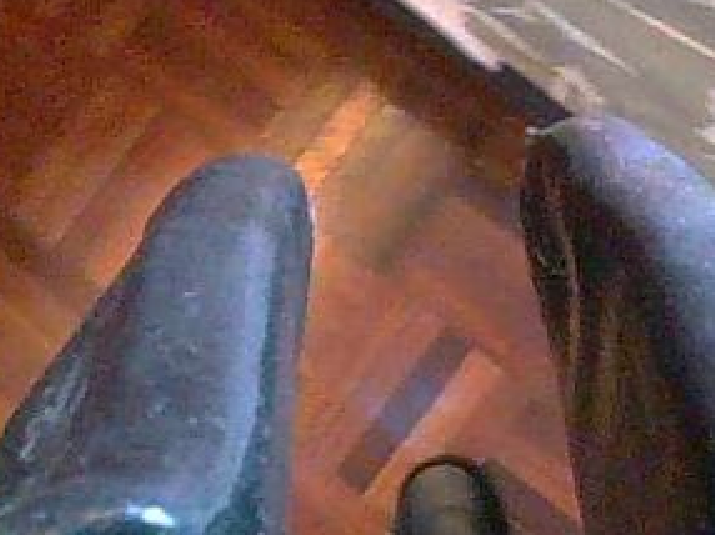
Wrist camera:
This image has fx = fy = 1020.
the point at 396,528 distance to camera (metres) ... 0.676
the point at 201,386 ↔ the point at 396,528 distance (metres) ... 0.639
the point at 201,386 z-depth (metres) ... 0.061
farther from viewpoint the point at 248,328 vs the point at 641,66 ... point at 641,66
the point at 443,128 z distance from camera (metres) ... 0.684
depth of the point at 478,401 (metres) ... 0.677
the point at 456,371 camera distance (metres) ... 0.680
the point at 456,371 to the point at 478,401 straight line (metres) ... 0.025
